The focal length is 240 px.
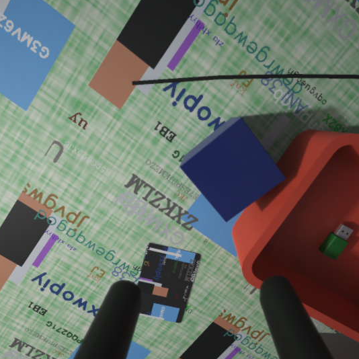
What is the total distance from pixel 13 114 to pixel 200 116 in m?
0.158

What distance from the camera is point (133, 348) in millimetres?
271

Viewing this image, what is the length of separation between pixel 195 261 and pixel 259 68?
0.609ft

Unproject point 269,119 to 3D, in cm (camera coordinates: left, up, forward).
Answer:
(-7.8, 5.2, 19.9)

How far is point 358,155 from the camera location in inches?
6.48

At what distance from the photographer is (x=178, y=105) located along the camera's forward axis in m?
0.203

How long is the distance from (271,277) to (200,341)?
22.9 cm

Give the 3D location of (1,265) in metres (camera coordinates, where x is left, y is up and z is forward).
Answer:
(0.174, -0.085, 0.256)

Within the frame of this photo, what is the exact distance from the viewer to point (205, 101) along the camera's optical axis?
0.655ft

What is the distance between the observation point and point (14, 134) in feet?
0.724

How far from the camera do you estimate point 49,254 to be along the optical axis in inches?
9.79

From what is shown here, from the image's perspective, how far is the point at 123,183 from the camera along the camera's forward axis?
0.224 metres

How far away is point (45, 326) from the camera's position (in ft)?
0.891

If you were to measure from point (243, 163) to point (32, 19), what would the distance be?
19.6 cm

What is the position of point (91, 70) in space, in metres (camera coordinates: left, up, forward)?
(0.071, 0.089, 0.202)

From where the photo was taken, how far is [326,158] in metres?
0.148

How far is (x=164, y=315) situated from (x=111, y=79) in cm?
23.5
